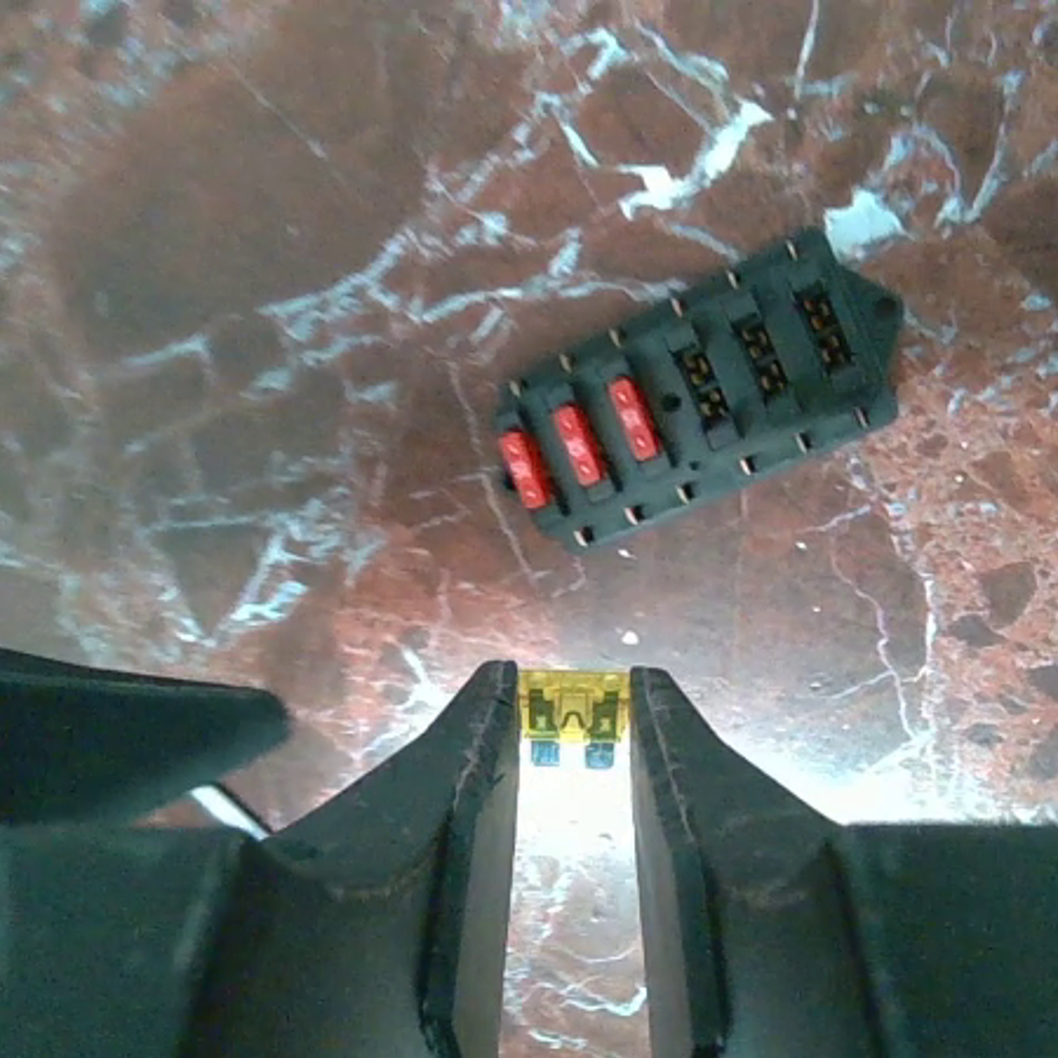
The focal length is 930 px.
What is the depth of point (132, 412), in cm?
29.8
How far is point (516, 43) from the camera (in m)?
0.240
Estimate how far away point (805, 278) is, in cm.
20.2
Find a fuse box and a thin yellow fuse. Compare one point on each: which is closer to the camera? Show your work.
Fuse box: pixel (753, 375), depth ≈ 21.3 cm
Thin yellow fuse: pixel (570, 706), depth ≈ 13.9 cm
Comparison: 13.9 < 21.3
Closer to the camera: thin yellow fuse
